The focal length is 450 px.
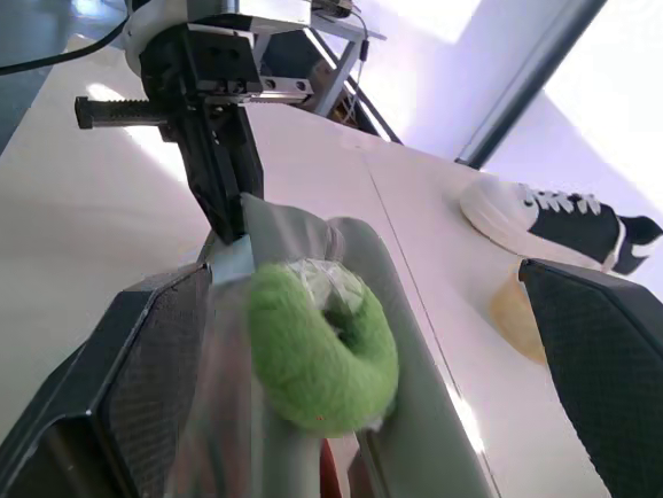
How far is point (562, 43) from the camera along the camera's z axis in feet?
3.555

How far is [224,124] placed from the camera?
227 mm

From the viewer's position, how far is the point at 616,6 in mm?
983

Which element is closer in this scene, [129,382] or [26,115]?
[129,382]

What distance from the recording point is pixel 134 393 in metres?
0.063

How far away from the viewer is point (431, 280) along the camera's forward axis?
0.498 metres

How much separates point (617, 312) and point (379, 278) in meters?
0.097

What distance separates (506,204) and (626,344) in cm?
58.5

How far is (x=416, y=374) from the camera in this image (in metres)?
0.131

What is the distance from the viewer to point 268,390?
0.106 metres

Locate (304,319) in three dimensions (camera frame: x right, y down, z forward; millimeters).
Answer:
(-6, 17, 107)

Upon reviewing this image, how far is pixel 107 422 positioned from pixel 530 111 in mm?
1266

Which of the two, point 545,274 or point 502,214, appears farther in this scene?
point 502,214

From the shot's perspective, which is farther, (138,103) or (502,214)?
(502,214)

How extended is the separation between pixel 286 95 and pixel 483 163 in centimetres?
113.4

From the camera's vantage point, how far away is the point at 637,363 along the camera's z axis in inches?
2.62

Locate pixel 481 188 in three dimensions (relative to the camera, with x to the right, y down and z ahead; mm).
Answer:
(206, -83, 634)

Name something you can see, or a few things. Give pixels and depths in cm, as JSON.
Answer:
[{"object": "green plush keychain", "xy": [322, 350], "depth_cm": 10.6}]
